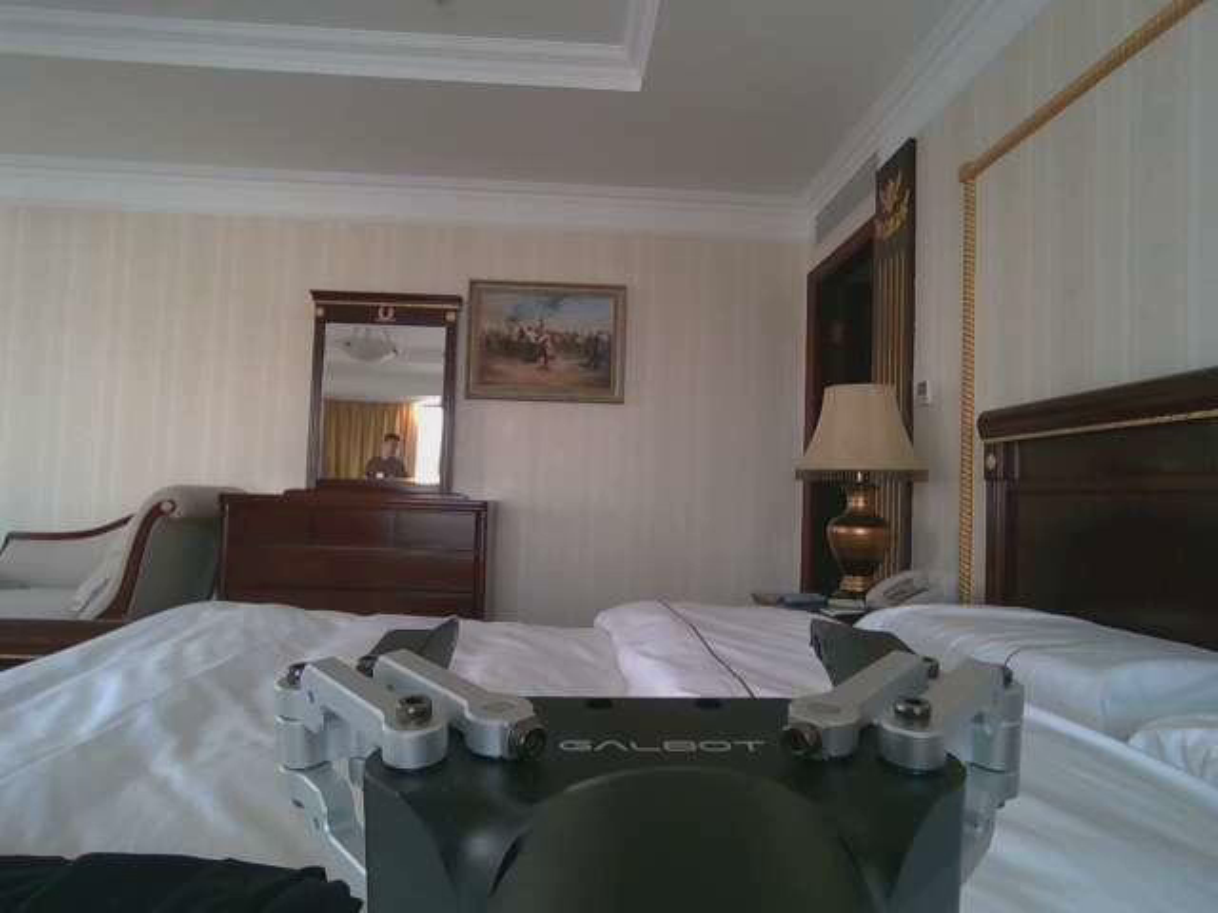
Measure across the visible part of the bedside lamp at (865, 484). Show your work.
Physical size ≈ 56.9 cm
Endpoints: (836, 386), (885, 550)
Size in pixels = √((885 − 836)² + (550 − 386)²) = 171 px
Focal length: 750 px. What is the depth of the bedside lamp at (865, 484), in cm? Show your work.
Depth = focal length × physical size ÷ size in pixels = 750 × 56.9 ÷ 171 = 249.6 cm
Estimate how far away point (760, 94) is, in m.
2.877
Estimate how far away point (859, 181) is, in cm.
320.5
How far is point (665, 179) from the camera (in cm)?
366.9
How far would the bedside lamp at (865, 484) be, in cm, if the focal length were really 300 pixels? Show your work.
Depth = focal length × physical size ÷ size in pixels = 300 × 56.9 ÷ 171 = 99.8 cm
